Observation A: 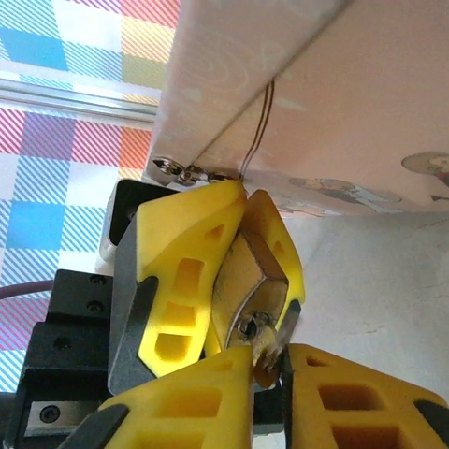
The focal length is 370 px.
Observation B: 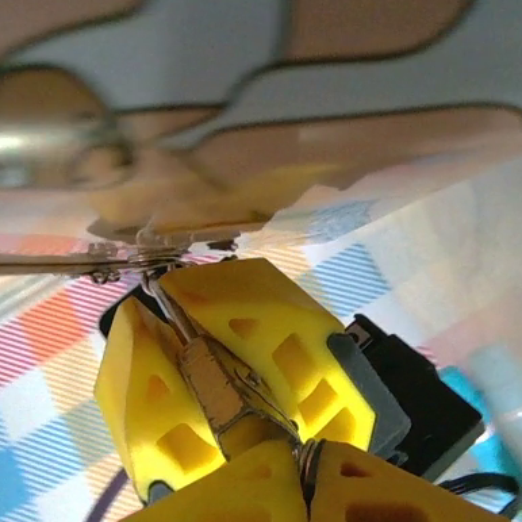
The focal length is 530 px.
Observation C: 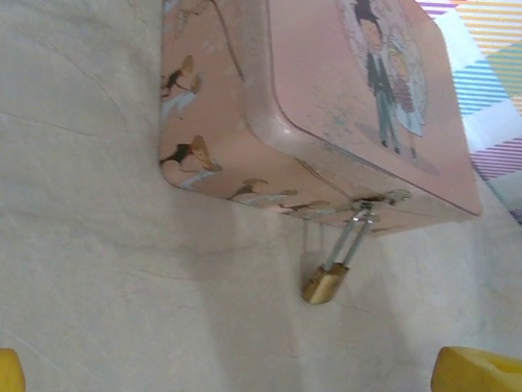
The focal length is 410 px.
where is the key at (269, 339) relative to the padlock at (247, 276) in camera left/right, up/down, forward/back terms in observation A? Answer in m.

0.006 to the right / 0.016 down / 0.001 back

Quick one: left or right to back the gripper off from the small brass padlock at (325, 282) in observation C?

left

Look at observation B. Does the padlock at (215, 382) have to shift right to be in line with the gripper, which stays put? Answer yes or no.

Yes.

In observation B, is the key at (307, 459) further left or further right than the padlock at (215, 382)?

right

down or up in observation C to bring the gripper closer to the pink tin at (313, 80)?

up

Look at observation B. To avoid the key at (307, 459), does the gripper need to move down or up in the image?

down

